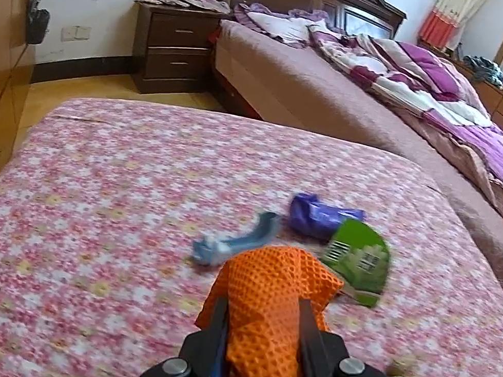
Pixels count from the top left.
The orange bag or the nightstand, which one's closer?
orange bag
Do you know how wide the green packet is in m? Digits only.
0.055
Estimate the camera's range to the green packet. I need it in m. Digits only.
0.239
